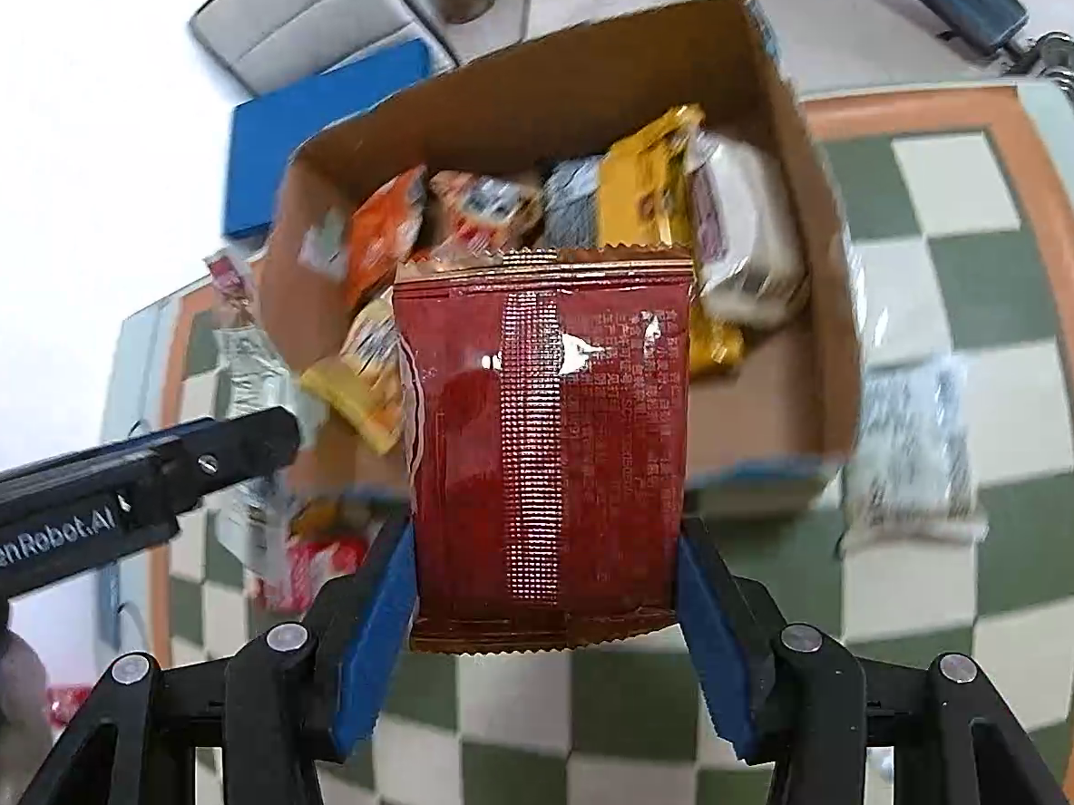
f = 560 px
Input: Split the photo with one vertical cut so the white printed packet @ (x=910, y=459) and the glossy dark-red packet @ (x=547, y=450) land in different parts: is the glossy dark-red packet @ (x=547, y=450) in the right or left part?
Output: left
Input: If a strip of tape covers one side edge of the picture far enough to hide the glossy dark-red packet @ (x=547, y=450) but not the white printed packet @ (x=910, y=459), which edge is it on: right or left?
Output: left
Input: If someone said the glossy dark-red packet @ (x=547, y=450) is farther from the camera than the white printed packet @ (x=910, y=459), would they be right or wrong?
Output: wrong
